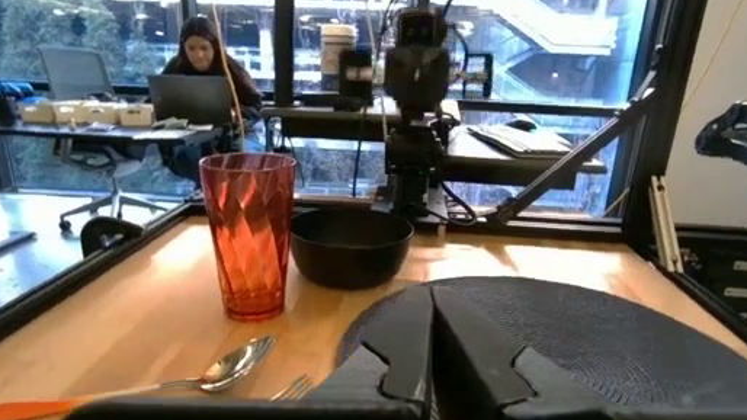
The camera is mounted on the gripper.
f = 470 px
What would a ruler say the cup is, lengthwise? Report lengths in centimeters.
17.2 cm.
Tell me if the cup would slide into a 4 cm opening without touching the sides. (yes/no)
no
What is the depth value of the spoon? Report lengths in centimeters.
38.2 cm from the camera.
